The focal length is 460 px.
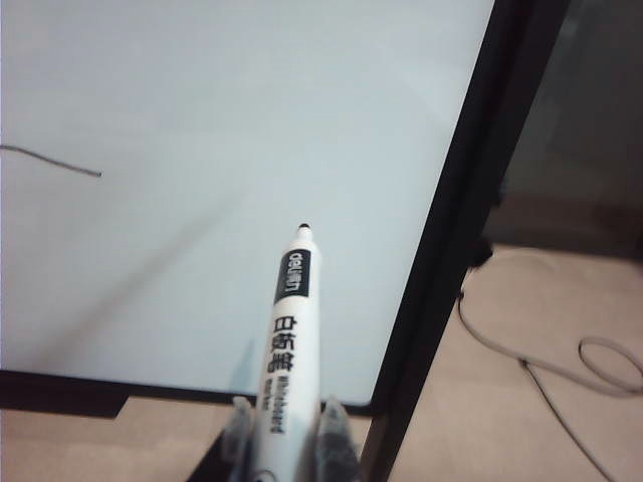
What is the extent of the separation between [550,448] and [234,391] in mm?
1211

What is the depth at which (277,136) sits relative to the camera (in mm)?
297

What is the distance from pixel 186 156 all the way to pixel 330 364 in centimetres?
20.8

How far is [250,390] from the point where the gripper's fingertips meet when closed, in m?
0.328

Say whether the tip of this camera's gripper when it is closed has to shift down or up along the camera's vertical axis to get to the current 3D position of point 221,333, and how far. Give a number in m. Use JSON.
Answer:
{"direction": "down", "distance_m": 0.040}

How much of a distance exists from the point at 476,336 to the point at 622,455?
21.42 inches

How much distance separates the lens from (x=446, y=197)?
1.033 ft

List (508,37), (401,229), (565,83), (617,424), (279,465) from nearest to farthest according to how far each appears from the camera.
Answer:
1. (279,465)
2. (508,37)
3. (401,229)
4. (617,424)
5. (565,83)

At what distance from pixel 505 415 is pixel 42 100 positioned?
1427 mm

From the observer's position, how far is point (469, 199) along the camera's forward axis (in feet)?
1.006

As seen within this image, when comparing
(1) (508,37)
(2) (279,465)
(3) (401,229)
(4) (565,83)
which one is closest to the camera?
(2) (279,465)

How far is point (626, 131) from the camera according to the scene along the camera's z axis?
84.58 inches

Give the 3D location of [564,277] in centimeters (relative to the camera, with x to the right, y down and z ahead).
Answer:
(114.2, 18.4, 221.5)

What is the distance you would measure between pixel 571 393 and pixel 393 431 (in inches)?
53.28

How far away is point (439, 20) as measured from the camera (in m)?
0.268

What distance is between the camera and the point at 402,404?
15.92 inches

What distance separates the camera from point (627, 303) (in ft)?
6.911

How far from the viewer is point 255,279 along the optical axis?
349 mm

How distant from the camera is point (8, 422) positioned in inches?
40.25

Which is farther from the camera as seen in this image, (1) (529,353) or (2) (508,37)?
(1) (529,353)

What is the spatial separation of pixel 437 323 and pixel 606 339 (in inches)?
70.84

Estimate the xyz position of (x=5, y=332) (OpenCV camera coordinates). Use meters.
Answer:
(-0.257, 0.075, 0.365)

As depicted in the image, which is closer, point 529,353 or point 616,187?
point 529,353

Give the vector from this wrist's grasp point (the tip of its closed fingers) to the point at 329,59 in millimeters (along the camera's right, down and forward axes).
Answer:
(10, -146, 180)

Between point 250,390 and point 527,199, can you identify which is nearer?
point 250,390

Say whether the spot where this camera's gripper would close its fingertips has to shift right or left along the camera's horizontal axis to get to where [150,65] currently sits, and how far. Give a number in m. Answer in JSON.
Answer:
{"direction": "left", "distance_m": 0.097}

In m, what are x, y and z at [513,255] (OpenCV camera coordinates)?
(0.947, 0.081, 2.327)
